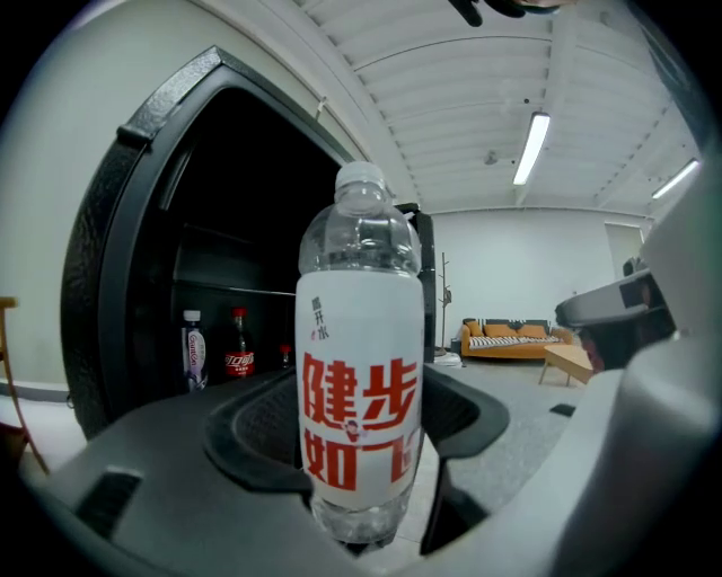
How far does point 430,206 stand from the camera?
325.1cm

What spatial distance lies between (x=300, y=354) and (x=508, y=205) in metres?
4.079

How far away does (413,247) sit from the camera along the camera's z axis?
81 millimetres

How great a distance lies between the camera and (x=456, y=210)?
299.9 cm

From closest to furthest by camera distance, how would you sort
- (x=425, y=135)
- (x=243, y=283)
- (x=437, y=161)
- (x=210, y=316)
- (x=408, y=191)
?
(x=210, y=316)
(x=243, y=283)
(x=425, y=135)
(x=437, y=161)
(x=408, y=191)

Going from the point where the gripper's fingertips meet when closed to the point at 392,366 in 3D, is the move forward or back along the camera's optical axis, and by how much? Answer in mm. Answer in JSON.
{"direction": "back", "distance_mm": 47}

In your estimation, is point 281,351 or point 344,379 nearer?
point 344,379

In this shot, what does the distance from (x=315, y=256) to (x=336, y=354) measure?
0.142 feet

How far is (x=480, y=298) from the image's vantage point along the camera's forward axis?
2764 mm

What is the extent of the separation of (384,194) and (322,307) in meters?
0.073

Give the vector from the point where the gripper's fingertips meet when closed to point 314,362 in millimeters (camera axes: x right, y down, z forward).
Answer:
(-28, -22, -44)

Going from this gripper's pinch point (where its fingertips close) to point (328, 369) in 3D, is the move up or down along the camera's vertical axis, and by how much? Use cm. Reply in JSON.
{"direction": "up", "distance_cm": 2.1}

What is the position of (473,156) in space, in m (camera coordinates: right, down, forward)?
(1.586, -1.849, 1.810)

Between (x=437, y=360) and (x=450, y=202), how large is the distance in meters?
3.015

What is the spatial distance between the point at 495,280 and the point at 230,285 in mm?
3623

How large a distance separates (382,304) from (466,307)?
3.425 metres

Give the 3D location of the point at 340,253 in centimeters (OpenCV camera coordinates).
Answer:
(-0.9, -1.4, 7.0)

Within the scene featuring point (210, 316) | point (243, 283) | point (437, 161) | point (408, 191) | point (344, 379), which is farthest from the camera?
point (408, 191)

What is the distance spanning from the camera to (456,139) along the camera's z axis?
5.250 ft

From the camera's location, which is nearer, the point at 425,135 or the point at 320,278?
the point at 320,278

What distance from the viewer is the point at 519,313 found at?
2394 mm

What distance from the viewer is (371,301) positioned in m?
0.063

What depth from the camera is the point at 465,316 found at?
9.342 feet

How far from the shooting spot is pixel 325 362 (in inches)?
2.48

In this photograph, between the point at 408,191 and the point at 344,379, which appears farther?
the point at 408,191

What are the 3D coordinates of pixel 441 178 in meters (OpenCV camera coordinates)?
(1.346, -1.808, 2.434)

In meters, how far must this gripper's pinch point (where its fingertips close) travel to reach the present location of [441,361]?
2.159
